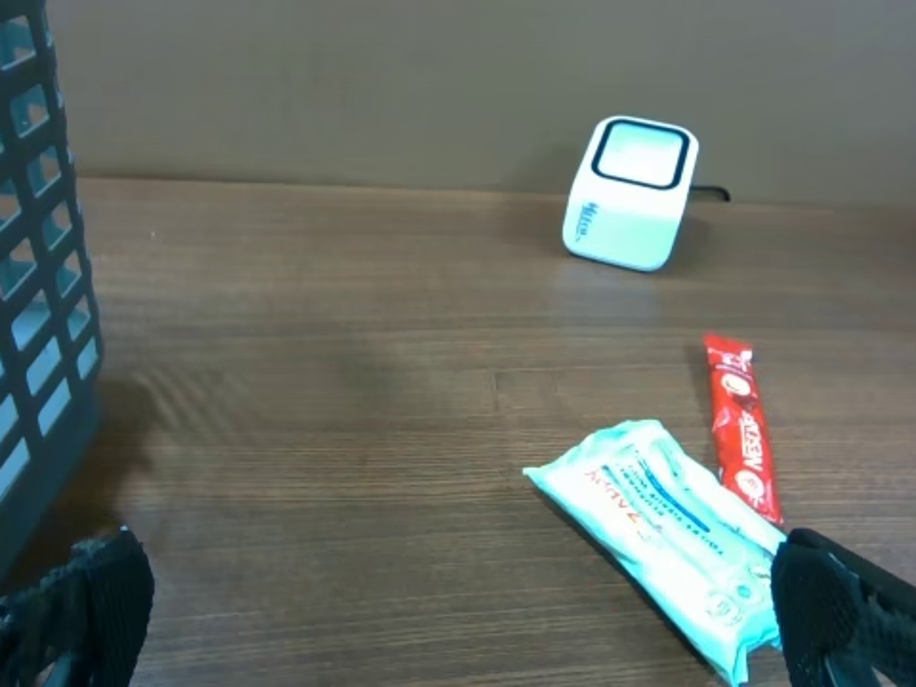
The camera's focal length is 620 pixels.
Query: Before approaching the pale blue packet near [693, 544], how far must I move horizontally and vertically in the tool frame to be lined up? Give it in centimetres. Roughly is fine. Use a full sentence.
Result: To line the gripper up with the pale blue packet near [693, 544] in its own frame, it should move 10 cm to the right and 12 cm down.
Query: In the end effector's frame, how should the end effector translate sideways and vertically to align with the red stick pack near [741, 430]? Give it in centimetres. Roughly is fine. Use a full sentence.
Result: Aligning the claw with the red stick pack near [741, 430] in the gripper's own frame takes 15 cm to the right and 12 cm down.
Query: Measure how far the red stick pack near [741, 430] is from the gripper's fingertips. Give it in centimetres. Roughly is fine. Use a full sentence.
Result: The Euclidean distance from the gripper fingertips to the red stick pack near [741, 430] is 30 cm.
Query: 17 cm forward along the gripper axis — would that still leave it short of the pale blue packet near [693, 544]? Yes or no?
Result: No.
